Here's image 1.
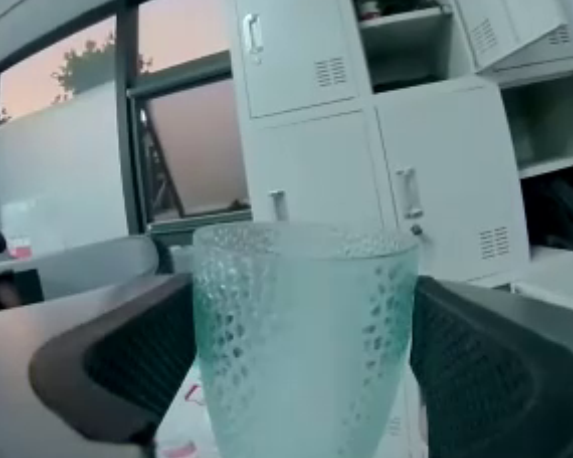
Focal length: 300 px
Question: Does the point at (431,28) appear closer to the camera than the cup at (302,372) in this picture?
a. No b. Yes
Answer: a. No

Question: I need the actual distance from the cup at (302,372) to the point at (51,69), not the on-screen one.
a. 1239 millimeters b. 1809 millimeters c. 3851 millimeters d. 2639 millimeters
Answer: d. 2639 millimeters

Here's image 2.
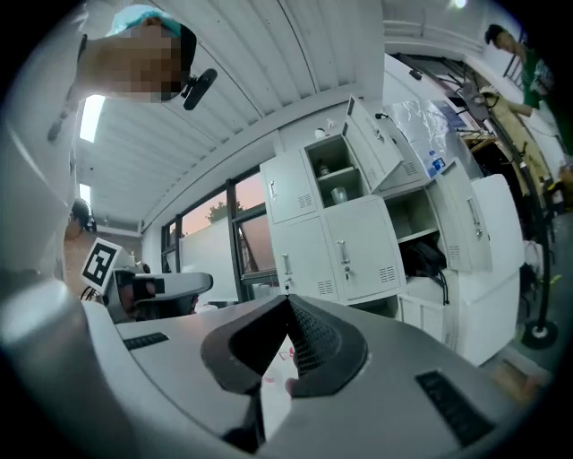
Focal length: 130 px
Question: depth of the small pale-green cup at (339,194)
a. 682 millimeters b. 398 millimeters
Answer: a. 682 millimeters

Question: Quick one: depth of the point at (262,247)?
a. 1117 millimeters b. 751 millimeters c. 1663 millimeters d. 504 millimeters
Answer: c. 1663 millimeters

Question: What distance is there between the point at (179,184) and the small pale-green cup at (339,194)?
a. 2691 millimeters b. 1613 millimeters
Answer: a. 2691 millimeters

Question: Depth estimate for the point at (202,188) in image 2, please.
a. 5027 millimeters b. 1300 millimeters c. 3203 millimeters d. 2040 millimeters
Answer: d. 2040 millimeters

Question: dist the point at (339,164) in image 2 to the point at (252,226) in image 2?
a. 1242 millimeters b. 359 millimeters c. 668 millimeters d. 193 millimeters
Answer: a. 1242 millimeters

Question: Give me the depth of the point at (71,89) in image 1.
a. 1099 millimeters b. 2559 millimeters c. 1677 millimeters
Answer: c. 1677 millimeters

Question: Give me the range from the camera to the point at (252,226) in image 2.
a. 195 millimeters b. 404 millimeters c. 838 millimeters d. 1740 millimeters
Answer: d. 1740 millimeters

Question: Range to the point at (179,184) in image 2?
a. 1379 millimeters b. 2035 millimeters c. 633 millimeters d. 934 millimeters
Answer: b. 2035 millimeters

